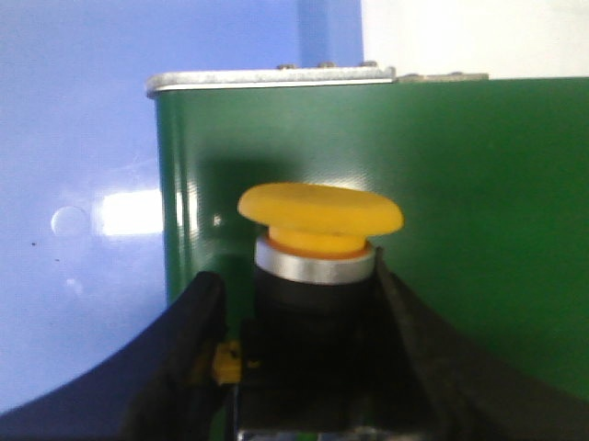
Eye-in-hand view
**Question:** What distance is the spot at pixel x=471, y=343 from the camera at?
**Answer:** 3.2 in.

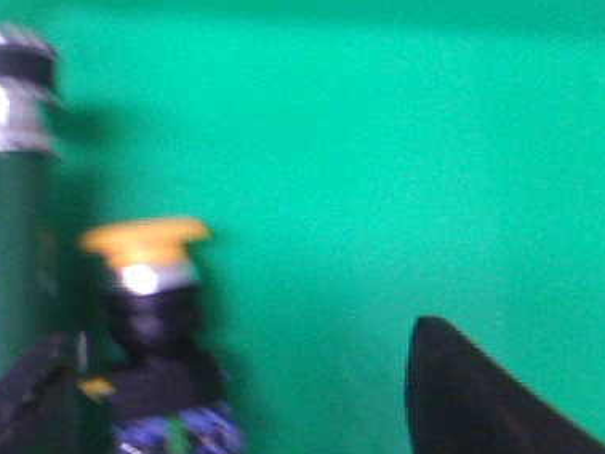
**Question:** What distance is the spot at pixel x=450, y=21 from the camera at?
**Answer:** 11.1 in.

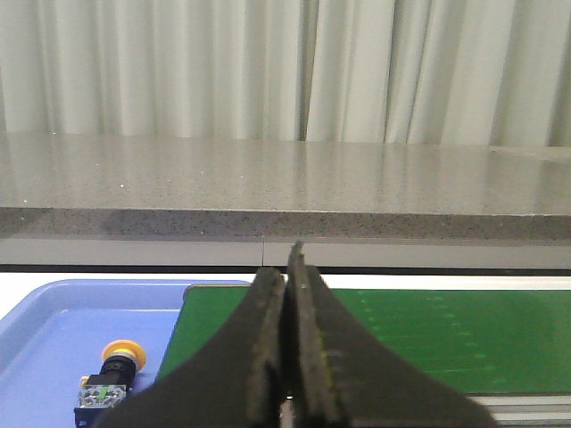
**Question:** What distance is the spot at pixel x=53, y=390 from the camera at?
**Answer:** 15.3 in.

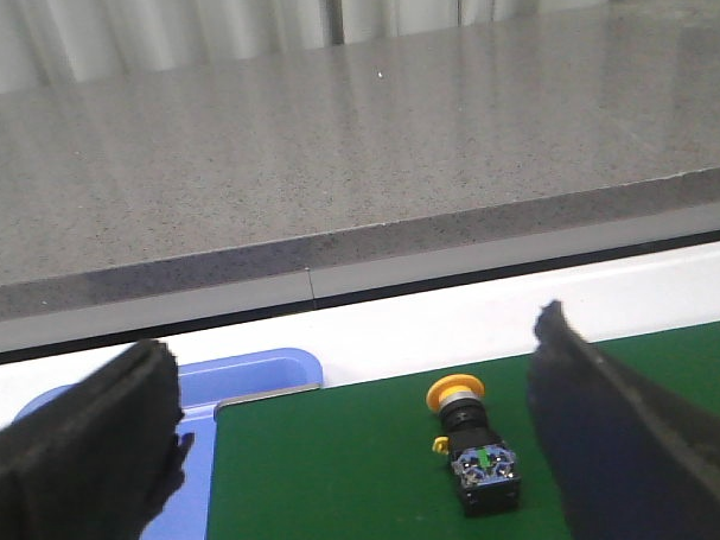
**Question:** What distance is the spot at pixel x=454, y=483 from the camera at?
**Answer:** 14.1 in.

